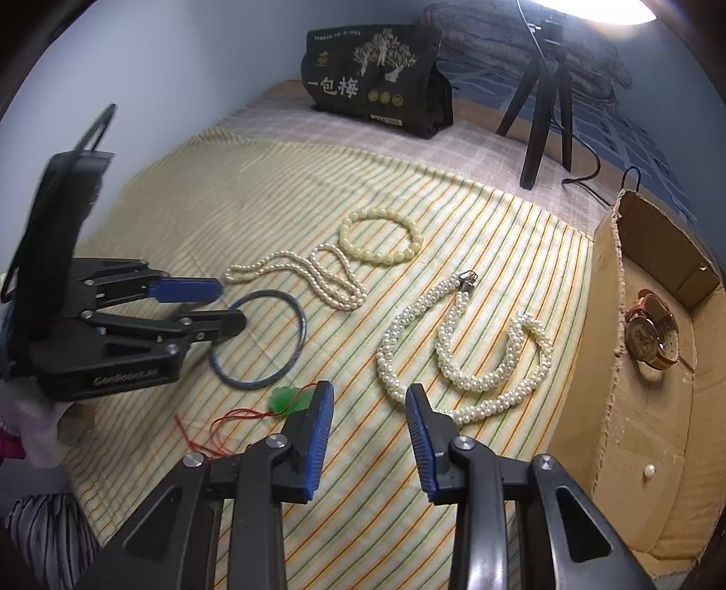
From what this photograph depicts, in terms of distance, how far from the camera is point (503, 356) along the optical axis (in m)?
0.150

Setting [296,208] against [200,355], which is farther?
[296,208]

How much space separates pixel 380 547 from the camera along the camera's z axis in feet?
0.355

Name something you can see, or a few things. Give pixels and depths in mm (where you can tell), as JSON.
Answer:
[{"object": "black printed bag", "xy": [377, 77], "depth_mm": 252}, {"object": "gold-toned wristwatch", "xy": [651, 331]}, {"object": "small green pendant", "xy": [286, 400], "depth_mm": 150}, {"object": "thick woven pearl rope", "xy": [448, 356]}, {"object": "tangled red cord", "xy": [213, 431]}, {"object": "open cardboard box", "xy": [613, 282]}]

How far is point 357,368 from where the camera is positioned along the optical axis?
0.515 ft

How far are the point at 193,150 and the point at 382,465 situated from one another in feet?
1.618

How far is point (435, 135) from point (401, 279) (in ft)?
0.756

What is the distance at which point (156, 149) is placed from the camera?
1.085 feet

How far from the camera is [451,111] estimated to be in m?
0.279

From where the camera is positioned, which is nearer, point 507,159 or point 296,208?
point 296,208

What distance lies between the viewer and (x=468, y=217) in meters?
0.205

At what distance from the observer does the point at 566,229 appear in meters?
0.195

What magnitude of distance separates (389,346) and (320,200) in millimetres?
150

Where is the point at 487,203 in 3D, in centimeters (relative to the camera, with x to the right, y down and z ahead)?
(10.5, -9.7, 21.1)

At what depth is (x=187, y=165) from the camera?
30.8cm

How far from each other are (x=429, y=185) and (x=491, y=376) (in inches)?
6.86

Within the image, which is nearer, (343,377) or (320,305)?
(343,377)

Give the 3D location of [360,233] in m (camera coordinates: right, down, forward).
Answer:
(-0.003, -0.062, 0.206)
